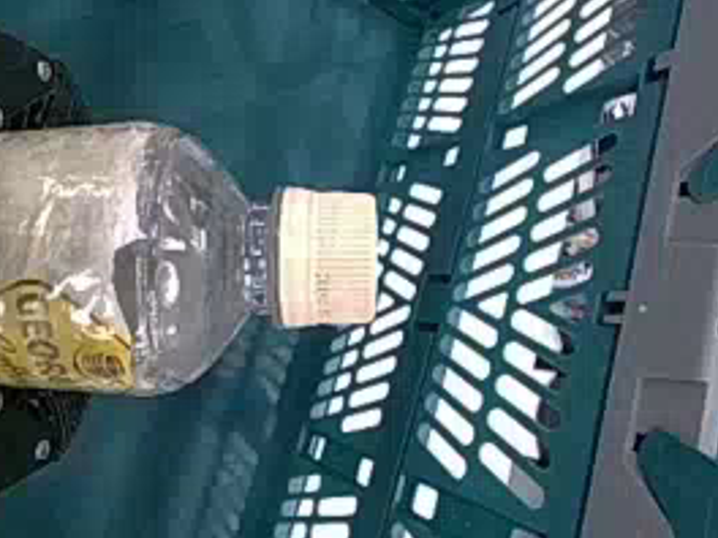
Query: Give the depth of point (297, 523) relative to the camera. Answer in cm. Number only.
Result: 32.3
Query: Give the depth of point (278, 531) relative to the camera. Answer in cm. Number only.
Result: 33.7
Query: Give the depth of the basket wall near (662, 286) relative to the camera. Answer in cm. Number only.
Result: 19.5
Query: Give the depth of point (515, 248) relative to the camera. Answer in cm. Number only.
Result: 26.0
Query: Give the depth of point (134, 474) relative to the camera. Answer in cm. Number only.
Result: 31.6
